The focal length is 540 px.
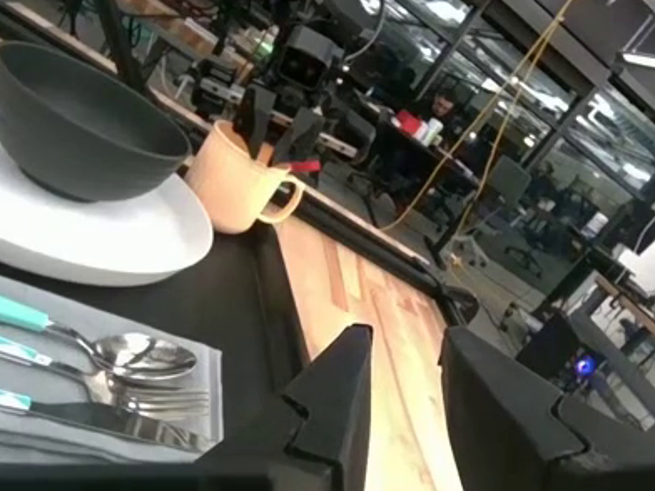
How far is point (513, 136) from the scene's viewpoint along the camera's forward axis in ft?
15.89

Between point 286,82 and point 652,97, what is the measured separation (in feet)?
16.96

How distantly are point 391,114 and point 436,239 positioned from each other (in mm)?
1316

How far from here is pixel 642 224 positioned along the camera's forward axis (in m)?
3.83

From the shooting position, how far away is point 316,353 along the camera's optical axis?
0.48 metres

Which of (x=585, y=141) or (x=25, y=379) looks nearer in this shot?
(x=25, y=379)

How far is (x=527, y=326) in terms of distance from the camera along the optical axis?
165.25 inches

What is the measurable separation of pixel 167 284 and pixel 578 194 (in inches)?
202.21

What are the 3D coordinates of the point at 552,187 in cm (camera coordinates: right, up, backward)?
(208.7, 53.5, -492.2)

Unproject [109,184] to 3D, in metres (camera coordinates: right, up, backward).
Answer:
(-0.157, 0.044, -0.407)

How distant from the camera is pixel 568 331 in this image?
132.12 inches

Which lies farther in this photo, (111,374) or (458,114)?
(458,114)

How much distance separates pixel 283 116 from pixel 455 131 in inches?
177.76

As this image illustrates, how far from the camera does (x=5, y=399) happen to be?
0.807 ft

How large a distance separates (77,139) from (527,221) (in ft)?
16.64

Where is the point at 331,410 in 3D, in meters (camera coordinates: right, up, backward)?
(0.001, -0.022, -0.071)

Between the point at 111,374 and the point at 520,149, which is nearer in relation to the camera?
the point at 111,374

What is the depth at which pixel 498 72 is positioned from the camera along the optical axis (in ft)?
15.49

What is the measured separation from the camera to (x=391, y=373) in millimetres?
533

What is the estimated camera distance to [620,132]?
4750 millimetres

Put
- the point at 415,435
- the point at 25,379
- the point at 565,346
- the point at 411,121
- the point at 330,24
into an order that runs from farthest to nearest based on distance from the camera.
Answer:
the point at 411,121
the point at 565,346
the point at 330,24
the point at 415,435
the point at 25,379

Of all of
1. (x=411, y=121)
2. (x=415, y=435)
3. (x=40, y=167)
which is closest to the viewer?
(x=40, y=167)

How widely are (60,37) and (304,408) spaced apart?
0.79 meters
